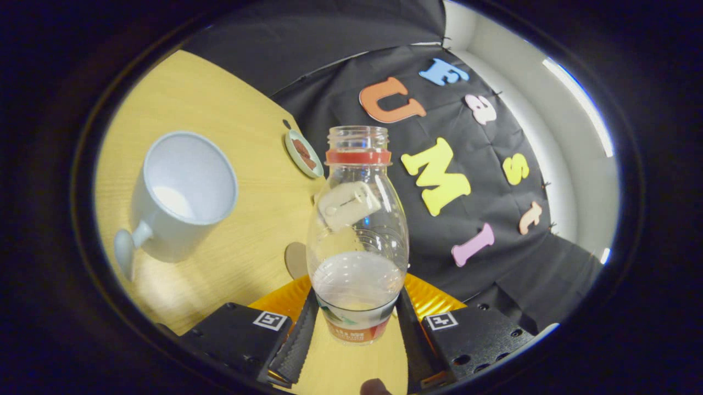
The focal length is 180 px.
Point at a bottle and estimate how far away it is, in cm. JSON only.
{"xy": [357, 233], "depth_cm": 8.8}
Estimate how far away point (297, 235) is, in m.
0.331
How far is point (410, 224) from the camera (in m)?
0.823
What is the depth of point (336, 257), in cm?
9.0
